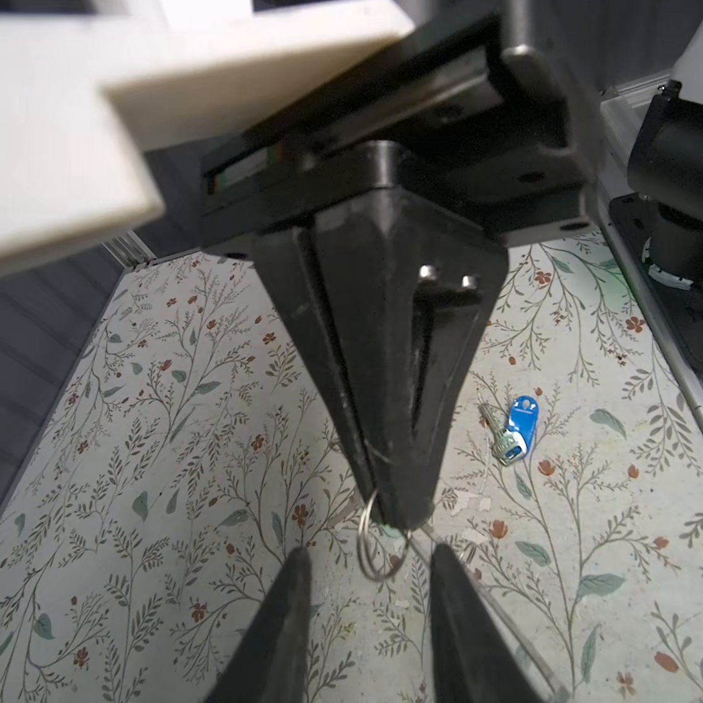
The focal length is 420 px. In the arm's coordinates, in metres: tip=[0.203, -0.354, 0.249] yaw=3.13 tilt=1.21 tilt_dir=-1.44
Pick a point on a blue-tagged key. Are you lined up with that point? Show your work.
Blue-tagged key: pixel (516, 427)
Where the gripper would land if lowered vertically: (500, 666)
Error right in the image: about 0.044 m
Error up in the image: about 0.141 m
Image right, in the arm's axes = (cos(yaw), sin(yaw)) = (cos(3.13), sin(3.13)) = (-1.000, 0.012)
Image up, in the arm's axes = (-sin(yaw), cos(yaw)) = (-0.012, -1.000)
Move = error right * image right + error up * image up = 0.044 * (-1.000, 0.012) + 0.141 * (-0.012, -1.000) = (-0.046, -0.140) m
New position = tip + move = (0.203, -0.354) + (-0.046, -0.140) = (0.157, -0.494) m
Length of the move = sqrt((-0.046)^2 + (-0.140)^2) = 0.147 m
Lined up (within 0.02 m)? 0.147 >= 0.02, so no
